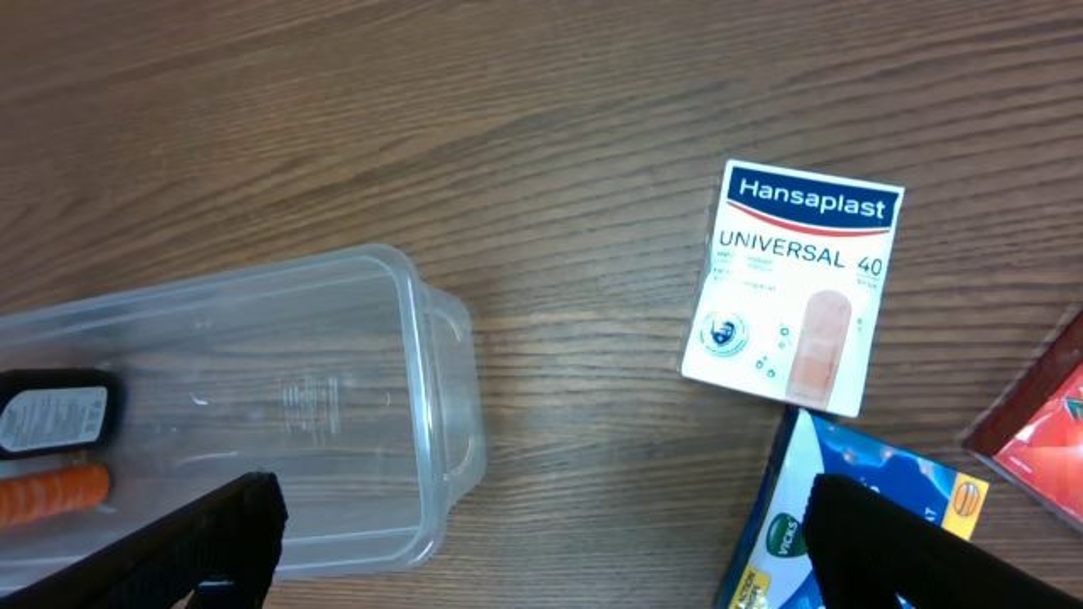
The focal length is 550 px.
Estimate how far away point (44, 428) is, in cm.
31.7
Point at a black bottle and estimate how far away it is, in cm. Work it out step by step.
Pixel: (58, 403)
Edge pixels: (60, 369), (60, 452)
Apparent size = 452 - 369 = 83 px
Physical size ~ 5.0 cm
Distance from the camera = focal length * physical size / apparent size = 550 * 5.0 / 83 = 33.1 cm
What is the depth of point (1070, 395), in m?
0.229
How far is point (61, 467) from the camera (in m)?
0.349
